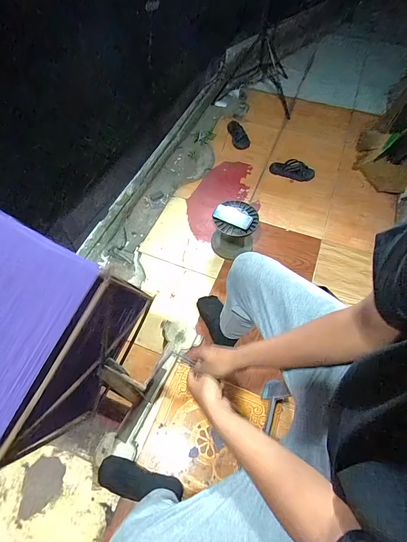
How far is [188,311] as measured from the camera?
1236 mm

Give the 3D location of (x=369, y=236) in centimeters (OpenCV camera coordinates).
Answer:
(76.5, -15.9, 135.9)

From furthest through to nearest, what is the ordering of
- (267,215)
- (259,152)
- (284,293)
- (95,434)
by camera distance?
(259,152)
(267,215)
(95,434)
(284,293)

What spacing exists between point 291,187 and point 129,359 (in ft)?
3.797

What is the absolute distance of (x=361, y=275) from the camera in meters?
1.275

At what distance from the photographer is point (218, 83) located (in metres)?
1.877

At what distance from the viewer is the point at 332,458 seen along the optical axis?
0.398 m

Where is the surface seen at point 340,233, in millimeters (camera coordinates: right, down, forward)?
(650, -176, 1399)

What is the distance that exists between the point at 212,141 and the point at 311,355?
159.9cm

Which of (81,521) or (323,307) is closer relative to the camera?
(323,307)

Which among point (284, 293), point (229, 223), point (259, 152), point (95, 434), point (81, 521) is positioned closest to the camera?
point (284, 293)

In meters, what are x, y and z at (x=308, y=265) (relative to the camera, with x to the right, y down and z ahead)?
(0.472, -0.023, 1.333)

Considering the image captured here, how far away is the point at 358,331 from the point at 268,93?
201.9 cm

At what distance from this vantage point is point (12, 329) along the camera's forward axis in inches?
19.47

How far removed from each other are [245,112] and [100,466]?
6.877ft

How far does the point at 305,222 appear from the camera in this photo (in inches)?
56.90

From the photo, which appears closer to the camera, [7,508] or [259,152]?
[7,508]

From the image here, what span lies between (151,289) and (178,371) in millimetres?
381

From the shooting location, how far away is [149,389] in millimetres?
1045

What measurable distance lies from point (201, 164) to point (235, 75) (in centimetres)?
77.8

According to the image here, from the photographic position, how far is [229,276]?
0.783 m

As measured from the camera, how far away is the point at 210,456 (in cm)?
96.9

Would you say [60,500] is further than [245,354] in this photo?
Yes
